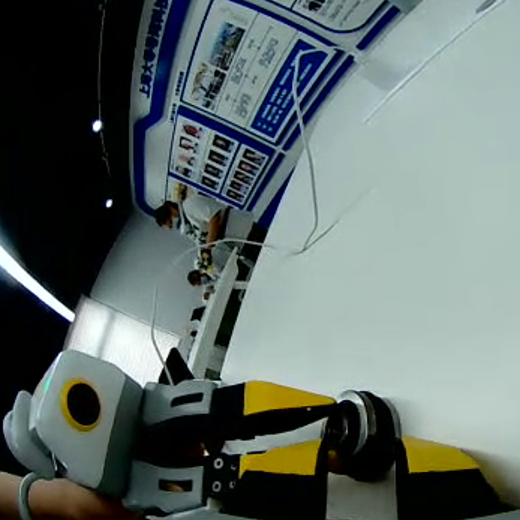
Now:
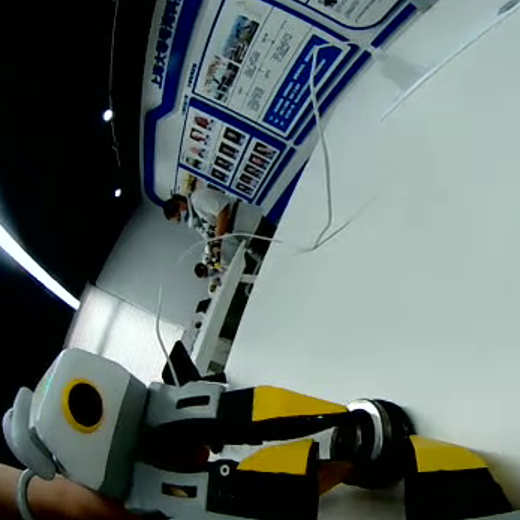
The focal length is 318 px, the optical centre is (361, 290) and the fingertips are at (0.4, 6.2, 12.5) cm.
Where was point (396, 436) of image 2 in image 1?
[381, 426]
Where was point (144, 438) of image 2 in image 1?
[141, 436]
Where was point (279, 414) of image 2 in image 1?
[269, 407]
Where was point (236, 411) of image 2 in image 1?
[227, 406]
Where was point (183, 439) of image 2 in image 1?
[179, 437]
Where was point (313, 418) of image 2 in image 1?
[302, 410]
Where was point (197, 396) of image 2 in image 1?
[190, 393]
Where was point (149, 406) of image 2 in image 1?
[144, 405]
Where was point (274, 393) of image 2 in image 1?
[265, 387]
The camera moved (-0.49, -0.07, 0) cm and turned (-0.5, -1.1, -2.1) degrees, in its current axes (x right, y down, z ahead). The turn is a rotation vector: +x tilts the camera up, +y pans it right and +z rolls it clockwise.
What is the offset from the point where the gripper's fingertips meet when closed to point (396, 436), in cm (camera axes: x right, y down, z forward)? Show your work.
Same point in image 1: (381, 426)
Lens distortion: too large to triangulate
Estimated depth ≈ 12.0 cm
Right of the camera ≈ 1.4 cm
Down from the camera ≈ 6.0 cm
Offset = (right, down, depth) − fingertips = (1.4, 6.0, 12.0) − (0.4, 6.2, 12.5) = (1.0, -0.2, -0.5) cm
Between the fingers? yes
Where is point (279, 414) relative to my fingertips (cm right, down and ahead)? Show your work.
Same point in image 1: (269, 407)
Lens distortion: too large to triangulate
Estimated depth ≈ 13.1 cm
Right of the camera ≈ -3.6 cm
Down from the camera ≈ 5.5 cm
Offset = (right, down, depth) − fingertips = (-3.6, 5.5, 13.1) − (0.4, 6.2, 12.5) = (-4.0, -0.7, 0.6) cm
Between the fingers? maybe
